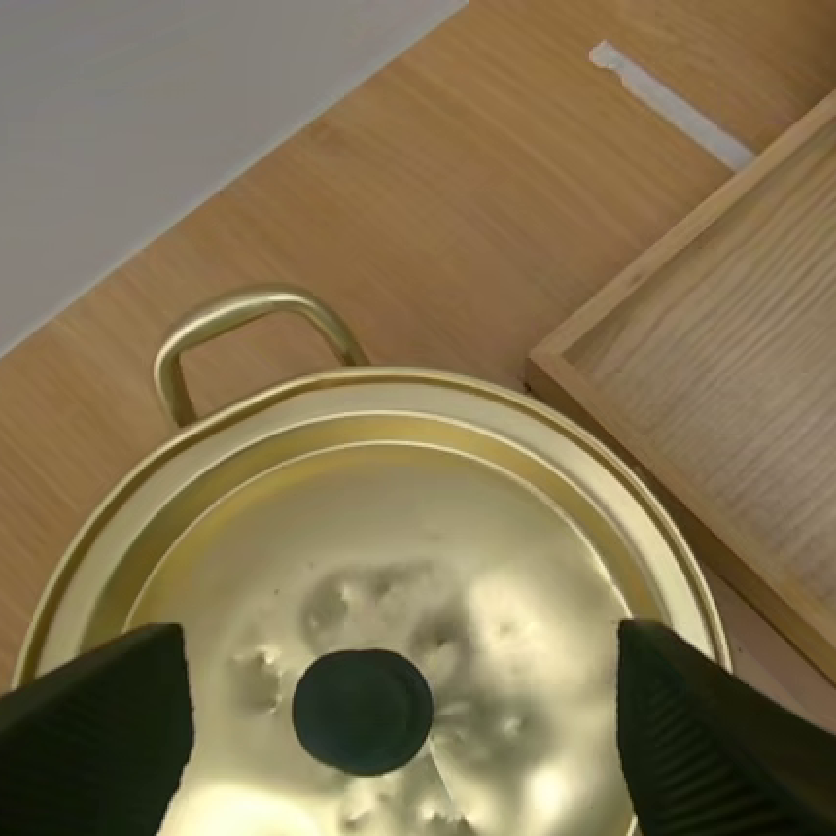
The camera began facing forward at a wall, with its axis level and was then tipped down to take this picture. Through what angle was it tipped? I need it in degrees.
68°.
